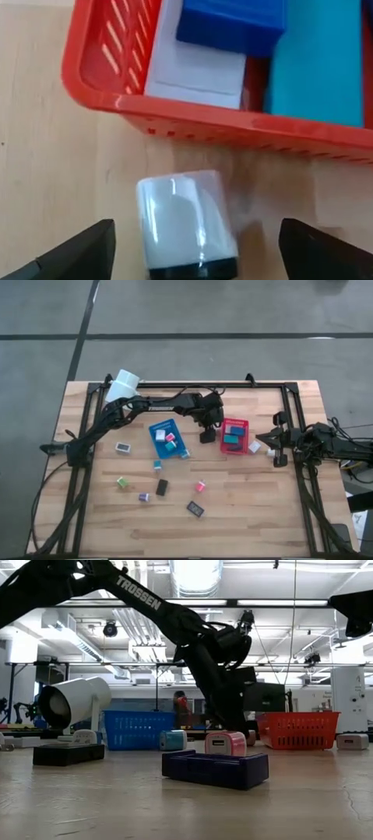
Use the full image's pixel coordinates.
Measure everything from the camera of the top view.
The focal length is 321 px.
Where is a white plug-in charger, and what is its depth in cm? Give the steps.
Pixel: (182, 227)
Edge pixels: (144, 257), (237, 247)
Size in pixels = √((237 − 144)² + (257 − 247)²) = 94 px
Real size ≈ 2.7 cm
Distance from the camera = focal length × real size ÷ size in pixels = 321 × 2.7 ÷ 94 = 9.2 cm
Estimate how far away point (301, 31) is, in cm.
11.5
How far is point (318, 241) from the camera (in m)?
0.086
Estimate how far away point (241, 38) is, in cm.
10.5
